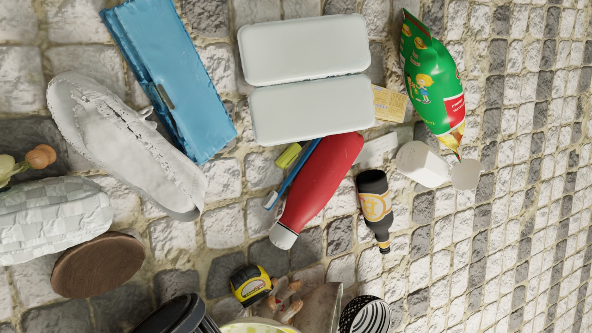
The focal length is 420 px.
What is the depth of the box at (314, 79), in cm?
66.2
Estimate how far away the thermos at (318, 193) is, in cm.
73.5
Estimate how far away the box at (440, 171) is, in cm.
86.2
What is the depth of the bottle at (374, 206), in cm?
85.4
